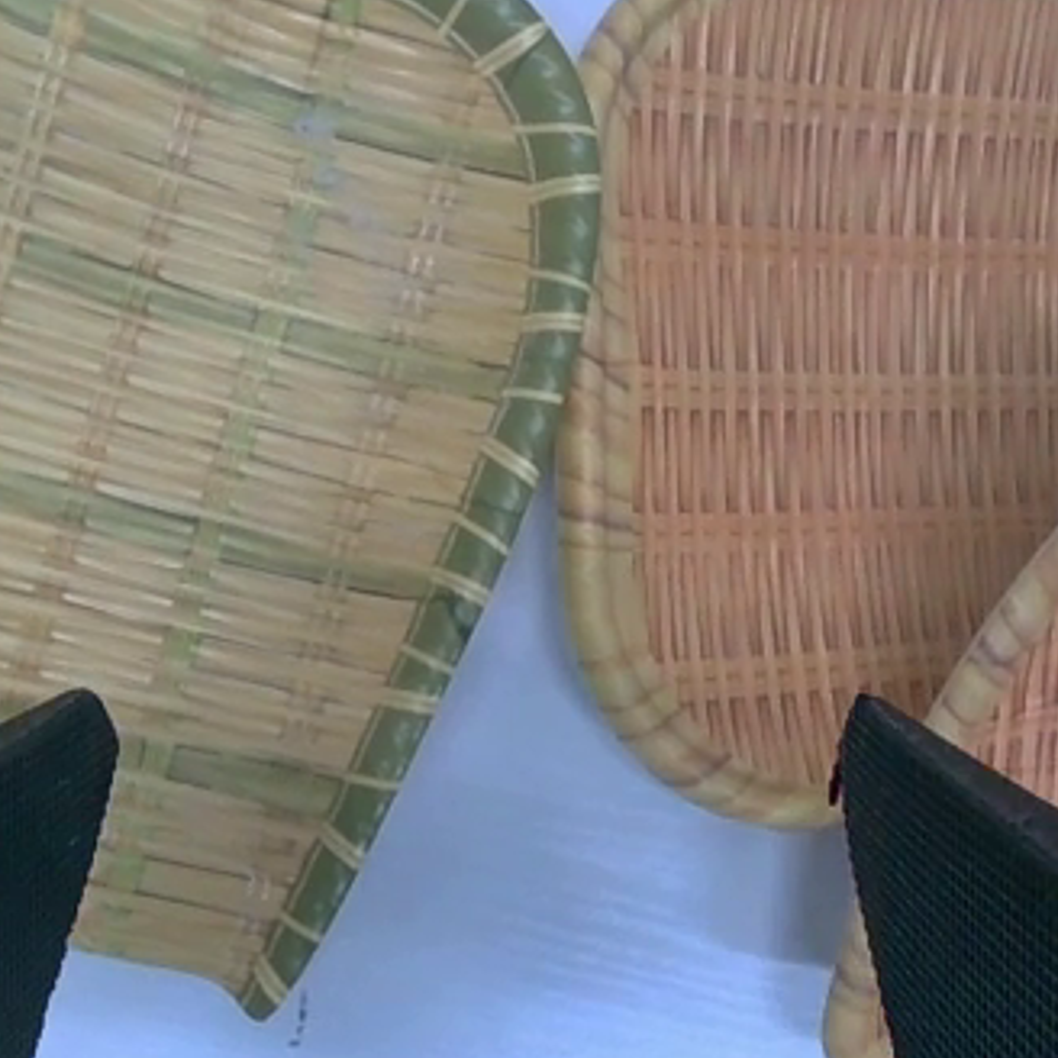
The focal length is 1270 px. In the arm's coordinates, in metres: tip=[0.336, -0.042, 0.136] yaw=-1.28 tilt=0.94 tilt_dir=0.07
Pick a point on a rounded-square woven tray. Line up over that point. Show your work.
Rounded-square woven tray: pixel (85, 275)
Going straight down, the gripper lands at: (344, 676)
Gap right in the picture ≈ -0.049 m
Gap up in the picture ≈ 0.077 m
Picture right, in the arm's axes = (cos(yaw), sin(yaw)) = (cos(-1.28), sin(-1.28)) = (0.287, -0.958)
Picture up, in the arm's axes = (-sin(yaw), cos(yaw)) = (0.958, 0.287)
Move = gap right × picture right + gap up × picture up = -0.049 × (0.287, -0.958) + 0.077 × (0.958, 0.287) = (0.060, 0.069) m
Target = tip + move = (0.336, -0.042) + (0.060, 0.069) = (0.396, 0.027) m
Distance to move = √(0.060² + 0.069²) = 0.091 m
Lined up already (within 0.02 m)? 0.091 ≥ 0.02, so no
